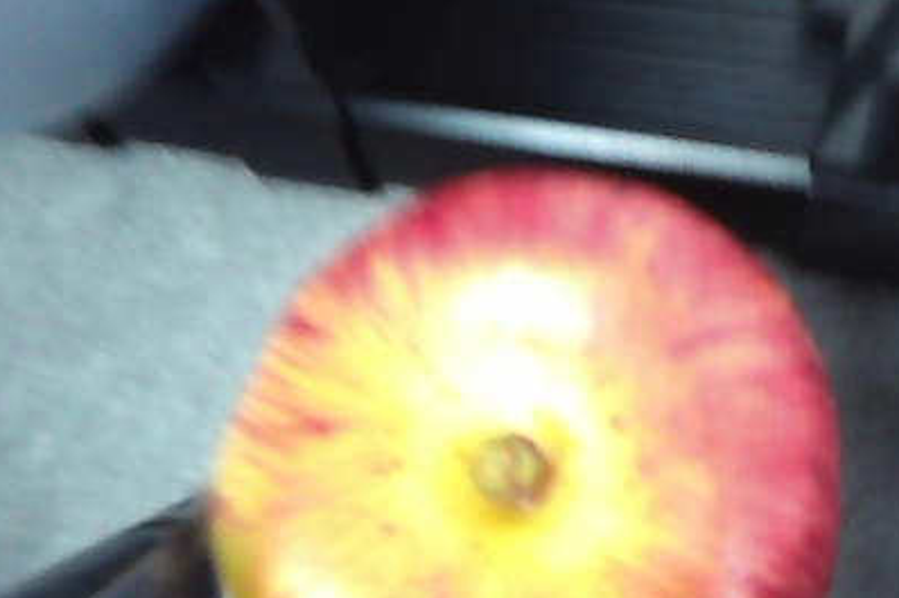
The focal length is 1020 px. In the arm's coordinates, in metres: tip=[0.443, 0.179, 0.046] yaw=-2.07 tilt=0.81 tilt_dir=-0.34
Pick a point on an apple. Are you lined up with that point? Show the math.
Apple: at (525, 479)
Going straight down, the gripper lands at: (586, 513)
Error right in the image ≈ 0.000 m
Error up in the image ≈ -0.006 m (as if seen from straight overhead; perspective puts the point's pixel above the landing spot)
Image right, in the arm's axes = (cos(yaw), sin(yaw)) = (cos(-2.07), sin(-2.07)) = (-0.479, -0.878)
Image up, in the arm's axes = (-sin(yaw), cos(yaw)) = (0.878, -0.479)
Move = error right × image right + error up × image up = 0.000 × (-0.479, -0.878) + (-0.006) × (0.878, -0.479) = (-0.005, 0.003) m
Goal = tip + move = (0.443, 0.179) + (-0.005, 0.003) = (0.438, 0.182) m
Length of the move = √((-0.005)² + 0.003²) = 0.006 m
Lined up (within 0.02 m)? 0.006 < 0.02, so yes
